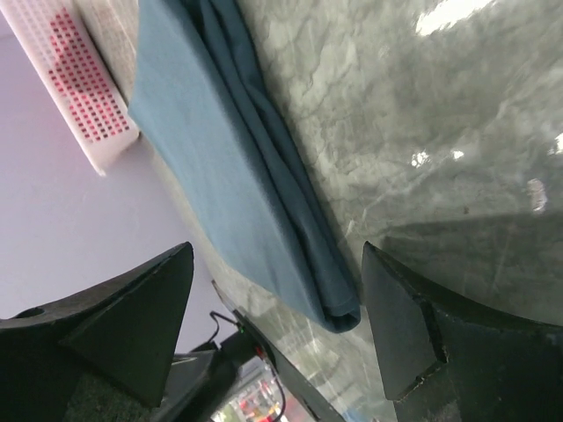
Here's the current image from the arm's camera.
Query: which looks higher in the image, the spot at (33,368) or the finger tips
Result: the finger tips
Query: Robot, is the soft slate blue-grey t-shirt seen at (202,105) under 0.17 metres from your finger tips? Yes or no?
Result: yes
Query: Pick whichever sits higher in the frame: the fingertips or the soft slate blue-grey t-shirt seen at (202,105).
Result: the soft slate blue-grey t-shirt seen at (202,105)
